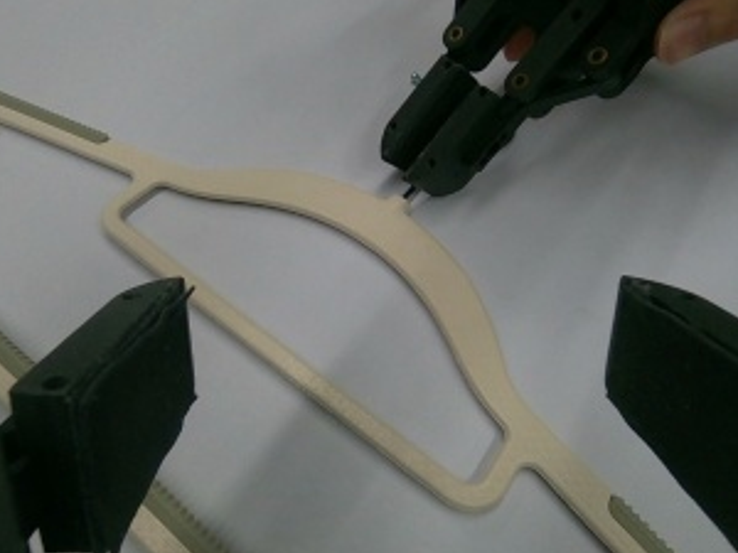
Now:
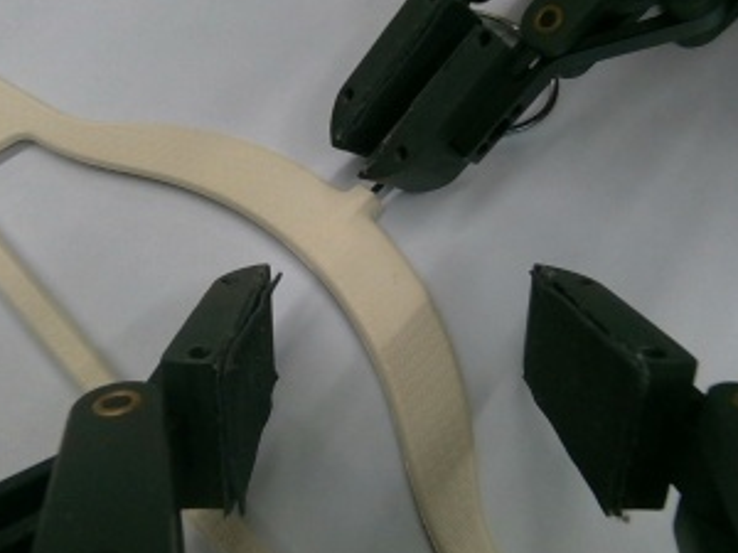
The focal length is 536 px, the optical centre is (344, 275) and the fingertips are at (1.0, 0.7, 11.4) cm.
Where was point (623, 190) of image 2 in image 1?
[584, 197]
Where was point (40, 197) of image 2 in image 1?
[178, 223]
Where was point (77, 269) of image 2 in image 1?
[213, 266]
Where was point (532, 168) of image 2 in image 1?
[519, 182]
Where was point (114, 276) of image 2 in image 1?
[240, 269]
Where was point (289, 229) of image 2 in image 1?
[352, 225]
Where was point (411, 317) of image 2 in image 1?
[444, 273]
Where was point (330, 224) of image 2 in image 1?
[379, 220]
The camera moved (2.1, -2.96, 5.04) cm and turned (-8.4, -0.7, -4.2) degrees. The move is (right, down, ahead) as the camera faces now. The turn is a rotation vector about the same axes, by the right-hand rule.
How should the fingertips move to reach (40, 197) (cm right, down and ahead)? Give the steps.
Match in image 1: (178, 223)
Lens distortion: small
Without the rotation = (178, 223) rotated by (8.4, 0.7, 4.2) degrees = (188, 130)
Disparity in x = 188 − 40 = 148 px
Pixels from centre = 188 − 344 = -156 px
Depth = (focal length × move right − pixels from centre × move ahead) ÷ disparity = (536 × 2.1 − (-156) × 5.04) ÷ 148 = (1125.6 − (-786.24)) ÷ 148 = 1911.84 ÷ 148 = 12.9 cm
Right of the camera = (x − centre x) × depth ÷ focal length = (40 − 344) × 12.9 ÷ 536 = -7.3 cm
Down from the camera = (y − centre y) × depth ÷ focal length = (197 − 275) × 12.9 ÷ 536 = -1.9 cm
From the fingertips = (right, down, depth) − fingertips = (-7.3, -1.9, 12.9) − (1.0, 0.7, 11.4) = (-8.3, -2.6, 1.5) cm
Is that point where the fingertips would close? no
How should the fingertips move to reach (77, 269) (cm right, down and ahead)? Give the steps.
Match in image 1: (213, 266)
Lens distortion: small
Without the rotation = (213, 266) rotated by (8.4, 0.7, 4.2) degrees = (222, 177)
Disparity in x = 222 − 77 = 145 px
Pixels from centre = 222 − 344 = -122 px
Depth = (focal length × move right − pixels from centre × move ahead) ÷ disparity = (536 × 2.1 − (-122) × 5.04) ÷ 145 = (1125.6 − (-614.88)) ÷ 145 = 1740.48 ÷ 145 = 12.0 cm
Right of the camera = (x − centre x) × depth ÷ focal length = (77 − 344) × 12.0 ÷ 536 = -6.0 cm
Down from the camera = (y − centre y) × depth ÷ focal length = (269 − 275) × 12.0 ÷ 536 = -0.1 cm
From the fingertips = (right, down, depth) − fingertips = (-6.0, -0.1, 12.0) − (1.0, 0.7, 11.4) = (-7.0, -0.8, 0.6) cm
Is that point where the fingertips would close? no
